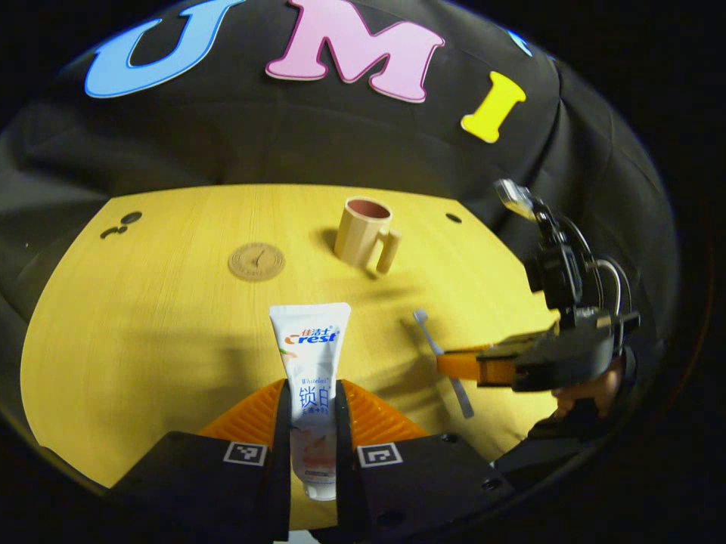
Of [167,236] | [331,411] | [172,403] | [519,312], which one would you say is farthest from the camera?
[519,312]

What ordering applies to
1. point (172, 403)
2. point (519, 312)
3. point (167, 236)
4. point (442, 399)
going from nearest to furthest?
point (172, 403) < point (442, 399) < point (167, 236) < point (519, 312)

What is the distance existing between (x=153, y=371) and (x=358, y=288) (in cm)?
32.5

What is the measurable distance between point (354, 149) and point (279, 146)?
17.4 cm

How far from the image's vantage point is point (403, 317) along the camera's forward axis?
0.361 metres

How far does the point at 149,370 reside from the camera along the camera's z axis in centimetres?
18.0

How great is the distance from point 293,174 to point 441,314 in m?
0.473

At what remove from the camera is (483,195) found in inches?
29.82

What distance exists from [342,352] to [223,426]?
0.753ft

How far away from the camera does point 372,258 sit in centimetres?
42.7

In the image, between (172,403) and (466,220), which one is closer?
(172,403)

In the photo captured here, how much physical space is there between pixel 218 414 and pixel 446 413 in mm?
281

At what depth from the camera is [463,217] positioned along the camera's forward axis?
2.371ft

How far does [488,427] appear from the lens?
0.847 ft

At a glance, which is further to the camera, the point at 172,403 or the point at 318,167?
the point at 318,167

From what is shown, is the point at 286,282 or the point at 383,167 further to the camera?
the point at 383,167

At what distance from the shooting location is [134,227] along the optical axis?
1.074ft

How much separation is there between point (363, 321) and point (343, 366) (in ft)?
0.268

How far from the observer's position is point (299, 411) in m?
0.105

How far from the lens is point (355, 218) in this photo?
0.361m

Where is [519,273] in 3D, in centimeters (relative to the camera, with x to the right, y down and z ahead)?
(45.1, -0.1, 58.5)

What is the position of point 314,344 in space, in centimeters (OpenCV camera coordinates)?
(-2.4, 4.2, 11.6)

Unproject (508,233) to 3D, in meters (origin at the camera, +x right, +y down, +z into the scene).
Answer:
(0.582, -0.170, 0.822)
